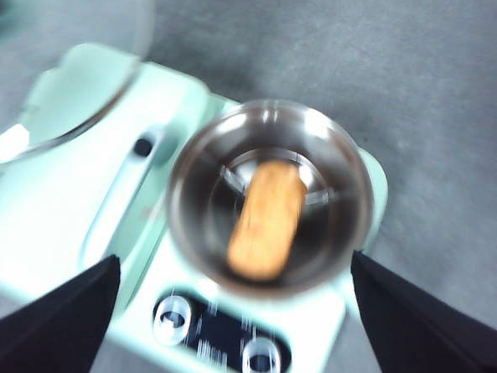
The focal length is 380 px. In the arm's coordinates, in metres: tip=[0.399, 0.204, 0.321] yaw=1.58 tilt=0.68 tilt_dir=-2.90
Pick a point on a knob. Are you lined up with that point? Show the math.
Knob: pixel (172, 321)
Where the gripper would land if lowered straight down: (275, 277)
Gap right in the picture: about -0.096 m
Gap up in the picture: about -0.037 m
Picture right, in the arm's axes = (cos(yaw), sin(yaw)) = (cos(1.58), sin(1.58)) = (-0.009, 1.000)
Picture up, in the arm's axes = (-sin(yaw), cos(yaw)) = (-1.000, -0.009)
Move = gap right * picture right + gap up * picture up = -0.096 * (-0.009, 1.000) + (-0.037) * (-1.000, -0.009) = (0.038, -0.096) m
Target = tip + move = (0.399, 0.204) + (0.038, -0.096) = (0.437, 0.108) m
Length of the move = sqrt(0.038^2 + (-0.096)^2) = 0.103 m
Lined up (within 0.02 m)? 0.103 >= 0.02, so no
